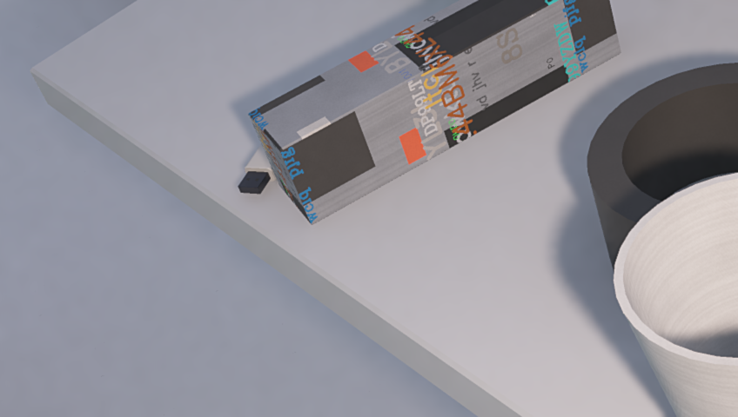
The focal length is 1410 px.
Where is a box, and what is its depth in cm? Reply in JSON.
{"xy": [426, 94], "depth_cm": 65.5}
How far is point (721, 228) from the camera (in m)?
0.487
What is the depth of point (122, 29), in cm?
86.7
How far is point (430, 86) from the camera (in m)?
0.654
